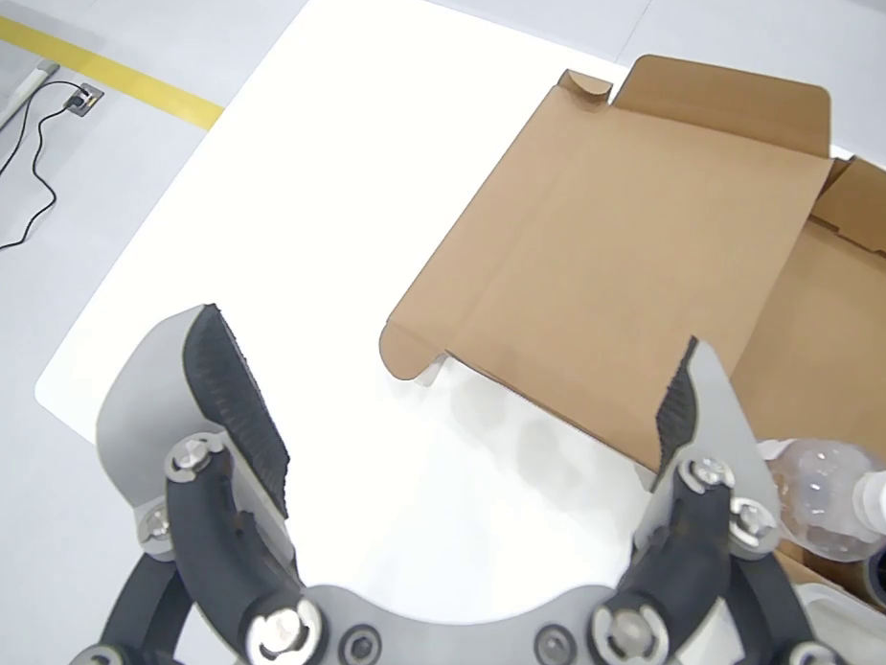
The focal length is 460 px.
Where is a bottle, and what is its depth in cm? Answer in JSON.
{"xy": [844, 505], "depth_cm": 22.3}
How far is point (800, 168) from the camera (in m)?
0.379
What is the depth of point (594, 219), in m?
0.417
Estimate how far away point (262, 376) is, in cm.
43.2
